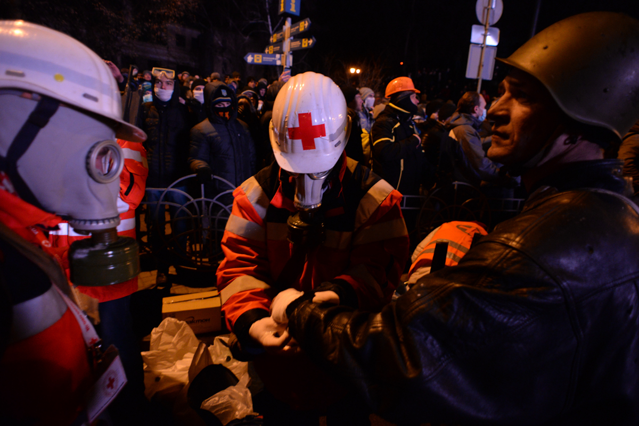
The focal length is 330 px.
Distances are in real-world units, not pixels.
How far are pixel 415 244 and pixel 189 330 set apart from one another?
350 centimetres

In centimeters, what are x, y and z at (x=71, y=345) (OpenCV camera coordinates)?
(-75, 40, 100)

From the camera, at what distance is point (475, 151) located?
4.35 metres

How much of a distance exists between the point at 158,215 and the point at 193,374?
2.38 m

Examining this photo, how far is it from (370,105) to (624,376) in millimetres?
6701

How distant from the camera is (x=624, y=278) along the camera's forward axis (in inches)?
36.8

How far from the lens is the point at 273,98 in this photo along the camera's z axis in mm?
5930

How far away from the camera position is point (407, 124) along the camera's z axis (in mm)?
4473

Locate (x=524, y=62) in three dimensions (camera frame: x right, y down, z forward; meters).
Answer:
(0.78, -0.57, 1.25)

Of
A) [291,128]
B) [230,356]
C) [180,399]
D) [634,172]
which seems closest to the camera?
[291,128]

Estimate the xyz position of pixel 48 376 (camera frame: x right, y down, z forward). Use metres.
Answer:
(-0.75, 0.46, 0.91)

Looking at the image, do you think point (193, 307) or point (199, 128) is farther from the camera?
point (199, 128)

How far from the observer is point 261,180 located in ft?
5.95

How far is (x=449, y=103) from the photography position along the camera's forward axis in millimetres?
6207

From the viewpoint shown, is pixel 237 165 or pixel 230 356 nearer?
pixel 230 356

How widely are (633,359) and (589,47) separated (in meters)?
1.03

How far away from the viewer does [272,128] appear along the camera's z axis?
5.65 feet

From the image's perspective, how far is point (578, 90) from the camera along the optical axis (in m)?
1.14

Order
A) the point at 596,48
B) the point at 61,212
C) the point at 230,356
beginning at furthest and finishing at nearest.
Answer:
the point at 230,356 → the point at 596,48 → the point at 61,212

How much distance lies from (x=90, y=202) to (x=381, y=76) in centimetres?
2658

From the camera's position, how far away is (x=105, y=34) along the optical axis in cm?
1498

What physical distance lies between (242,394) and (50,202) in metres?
1.76

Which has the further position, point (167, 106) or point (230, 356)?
point (167, 106)
